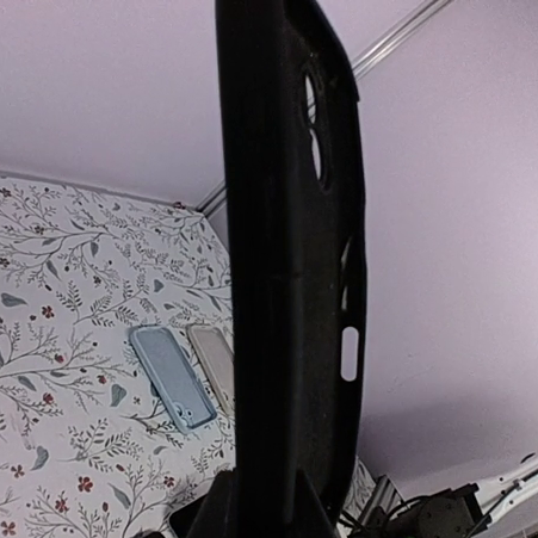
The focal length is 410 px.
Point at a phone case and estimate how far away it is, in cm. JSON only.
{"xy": [187, 404], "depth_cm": 50.7}
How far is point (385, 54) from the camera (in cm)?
75.7
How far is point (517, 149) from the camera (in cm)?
64.5
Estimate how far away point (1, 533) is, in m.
0.239
